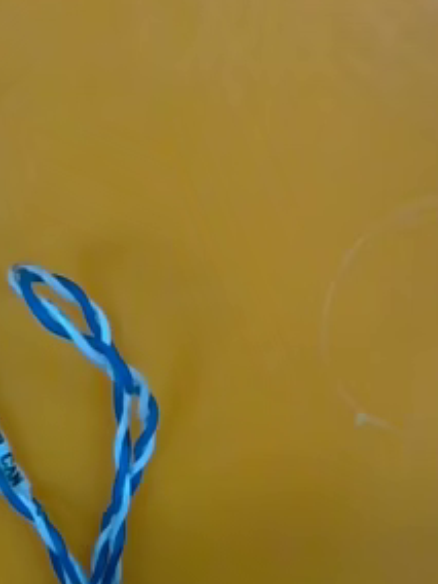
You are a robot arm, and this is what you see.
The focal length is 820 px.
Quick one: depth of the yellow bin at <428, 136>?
That's 10.4cm.
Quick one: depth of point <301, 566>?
That's 11.4cm.
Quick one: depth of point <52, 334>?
That's 10.3cm.
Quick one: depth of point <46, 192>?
That's 10.0cm.
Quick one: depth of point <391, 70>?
That's 10.2cm.
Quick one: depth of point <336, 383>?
That's 10.9cm.
